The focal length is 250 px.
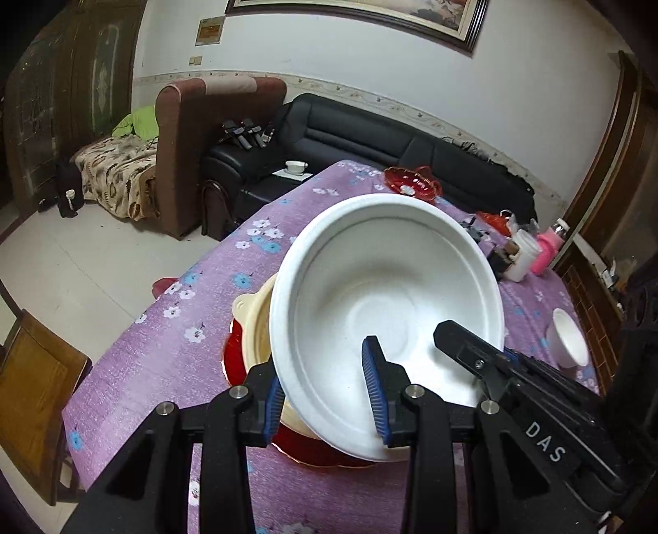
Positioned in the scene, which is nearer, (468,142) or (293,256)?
(293,256)

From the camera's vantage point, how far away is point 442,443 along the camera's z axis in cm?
5.2

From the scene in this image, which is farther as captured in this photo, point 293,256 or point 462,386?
point 462,386

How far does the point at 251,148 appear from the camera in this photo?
3.949ft

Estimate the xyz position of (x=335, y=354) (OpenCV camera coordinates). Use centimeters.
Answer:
(0.4, 4.1, 12.9)

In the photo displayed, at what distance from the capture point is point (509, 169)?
1.337 metres

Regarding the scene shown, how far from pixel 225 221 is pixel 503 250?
1333mm

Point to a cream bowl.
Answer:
[255,312]

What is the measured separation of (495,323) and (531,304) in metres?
0.503

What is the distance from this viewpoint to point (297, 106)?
1.361 metres

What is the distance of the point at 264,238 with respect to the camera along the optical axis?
1.175 feet

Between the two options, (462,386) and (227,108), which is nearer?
(462,386)

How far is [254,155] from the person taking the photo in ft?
3.936

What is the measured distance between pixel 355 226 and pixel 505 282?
535 mm

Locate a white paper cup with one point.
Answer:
[570, 339]

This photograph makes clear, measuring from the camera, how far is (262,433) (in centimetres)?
6.5

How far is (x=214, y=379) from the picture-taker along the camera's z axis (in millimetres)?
206

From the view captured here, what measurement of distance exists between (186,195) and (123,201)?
53.7 centimetres

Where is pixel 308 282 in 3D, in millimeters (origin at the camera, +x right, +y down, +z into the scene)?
(-10, 3, 121)
